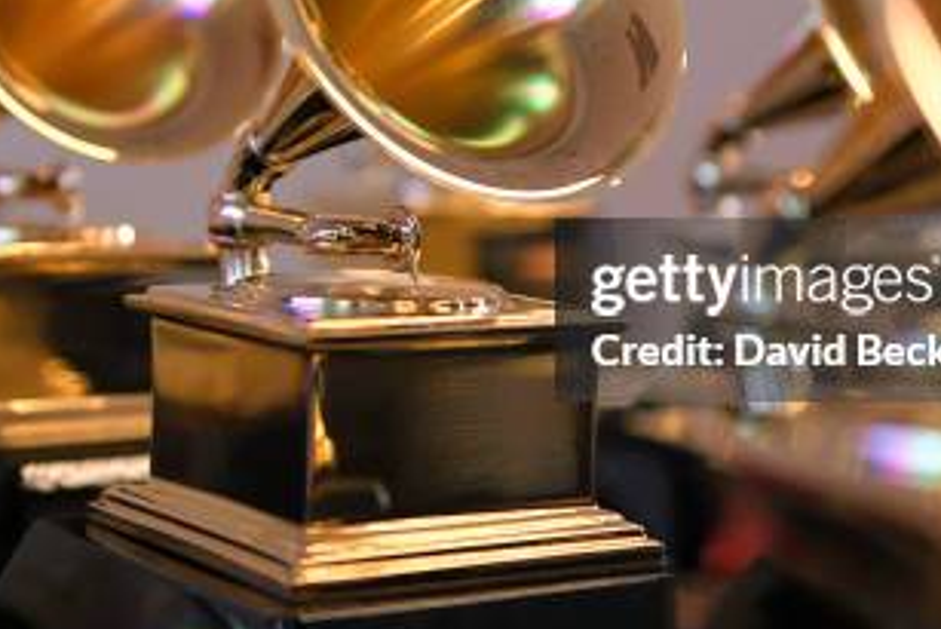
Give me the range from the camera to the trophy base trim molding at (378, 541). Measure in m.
I'd say 0.808 meters.
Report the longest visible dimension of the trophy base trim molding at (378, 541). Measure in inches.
5.6 inches or so.
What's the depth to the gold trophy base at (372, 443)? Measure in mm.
Somewhere near 818 millimeters.
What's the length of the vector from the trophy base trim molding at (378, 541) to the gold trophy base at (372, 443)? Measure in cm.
The distance is about 2.6 centimeters.
